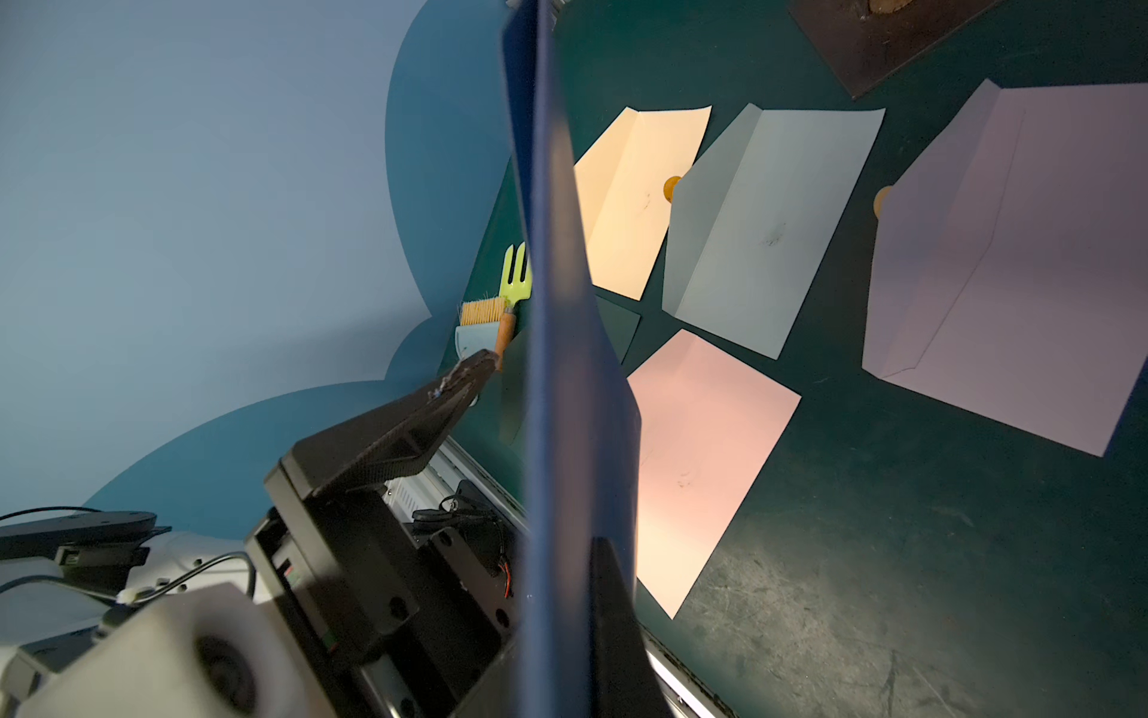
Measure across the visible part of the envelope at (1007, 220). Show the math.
Actual size ≈ 22.7 cm
Edges: (1003, 422), (1011, 89)
Size in pixels = sqrt((1011 - 1003)^2 + (422 - 89)^2) = 333 px
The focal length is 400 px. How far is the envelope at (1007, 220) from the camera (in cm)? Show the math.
Distance = focal length * actual size / size in pixels = 400 * 22.7 / 333 = 27.3 cm
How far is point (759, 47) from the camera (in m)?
0.44
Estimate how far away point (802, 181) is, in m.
0.38
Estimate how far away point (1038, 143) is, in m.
0.28
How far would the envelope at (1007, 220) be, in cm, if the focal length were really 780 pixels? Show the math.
Distance = focal length * actual size / size in pixels = 780 * 22.7 / 333 = 53.2 cm
